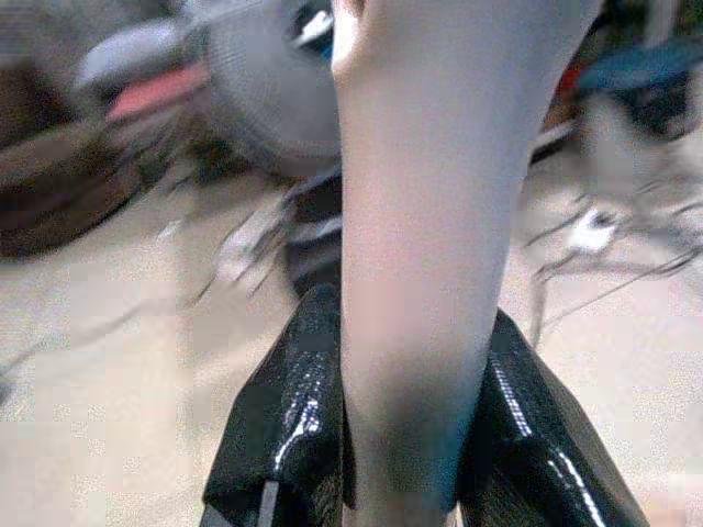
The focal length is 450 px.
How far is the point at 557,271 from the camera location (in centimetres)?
96.9

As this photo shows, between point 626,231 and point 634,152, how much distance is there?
185 millimetres

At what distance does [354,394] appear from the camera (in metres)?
0.063

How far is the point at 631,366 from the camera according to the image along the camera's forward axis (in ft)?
2.578

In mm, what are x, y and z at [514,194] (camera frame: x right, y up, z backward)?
(20, 8, -55)

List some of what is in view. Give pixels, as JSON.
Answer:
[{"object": "broom handle", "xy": [423, 220]}]

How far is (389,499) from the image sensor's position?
0.067 metres

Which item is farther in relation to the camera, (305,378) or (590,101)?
(590,101)

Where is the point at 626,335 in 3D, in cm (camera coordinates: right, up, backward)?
(50.6, -13.7, -82.5)

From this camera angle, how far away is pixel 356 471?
6.7cm

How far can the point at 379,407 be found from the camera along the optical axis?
6.1 cm

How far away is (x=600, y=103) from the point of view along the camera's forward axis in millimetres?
992

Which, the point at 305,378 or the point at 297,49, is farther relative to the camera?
the point at 297,49

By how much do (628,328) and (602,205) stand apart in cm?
38.4

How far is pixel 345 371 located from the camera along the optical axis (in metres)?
0.065

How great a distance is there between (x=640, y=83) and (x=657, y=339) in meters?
0.541

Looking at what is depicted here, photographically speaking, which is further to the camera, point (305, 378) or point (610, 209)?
point (610, 209)

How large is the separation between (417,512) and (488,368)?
0.081ft
